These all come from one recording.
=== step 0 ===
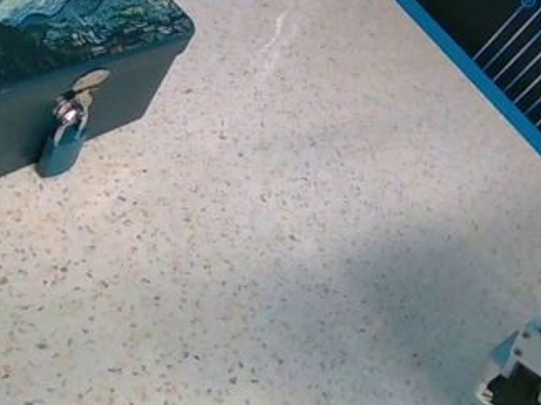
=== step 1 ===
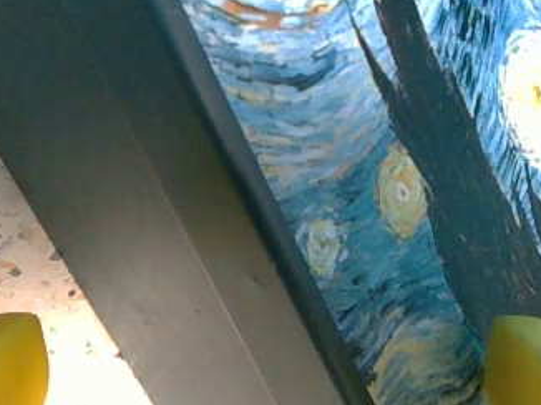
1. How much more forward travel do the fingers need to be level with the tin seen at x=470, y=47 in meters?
0.023 meters
